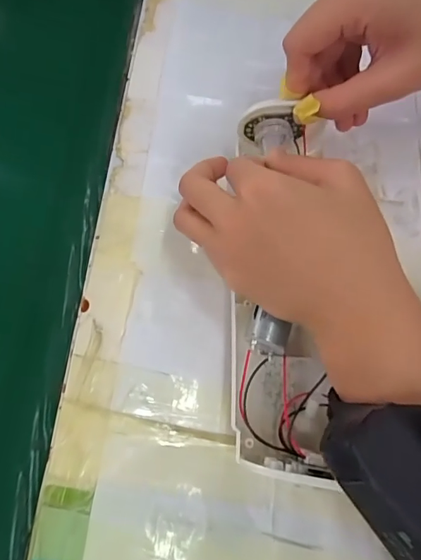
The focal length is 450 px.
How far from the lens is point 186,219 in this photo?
0.852 feet

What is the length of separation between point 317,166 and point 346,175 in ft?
0.058

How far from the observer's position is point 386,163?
13.73 inches

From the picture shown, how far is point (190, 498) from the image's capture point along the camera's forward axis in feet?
0.924

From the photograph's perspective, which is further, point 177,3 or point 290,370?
point 177,3

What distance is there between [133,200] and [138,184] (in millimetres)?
13

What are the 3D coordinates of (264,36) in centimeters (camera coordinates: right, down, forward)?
(4.6, -21.1, 36.5)

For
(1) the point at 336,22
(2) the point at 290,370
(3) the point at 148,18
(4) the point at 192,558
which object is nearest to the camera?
(1) the point at 336,22

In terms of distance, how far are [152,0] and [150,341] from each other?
292mm

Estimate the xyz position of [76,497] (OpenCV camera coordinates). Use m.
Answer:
(-0.079, 0.123, 0.275)

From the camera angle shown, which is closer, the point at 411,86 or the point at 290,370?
the point at 411,86

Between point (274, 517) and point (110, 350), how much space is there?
0.134m

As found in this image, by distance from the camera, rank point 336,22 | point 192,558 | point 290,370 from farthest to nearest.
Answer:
point 290,370 → point 192,558 → point 336,22

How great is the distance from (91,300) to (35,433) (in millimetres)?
89

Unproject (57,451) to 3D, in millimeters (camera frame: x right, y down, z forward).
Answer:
(-94, 100, 279)

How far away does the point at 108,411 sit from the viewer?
11.26 inches

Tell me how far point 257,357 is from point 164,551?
0.382ft

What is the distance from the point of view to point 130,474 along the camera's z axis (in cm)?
28.0

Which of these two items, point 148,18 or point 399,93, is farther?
point 148,18

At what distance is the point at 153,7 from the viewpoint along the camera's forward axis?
356 millimetres

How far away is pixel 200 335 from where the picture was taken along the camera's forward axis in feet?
1.001

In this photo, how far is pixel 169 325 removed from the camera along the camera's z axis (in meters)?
0.302

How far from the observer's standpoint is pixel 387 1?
212 mm
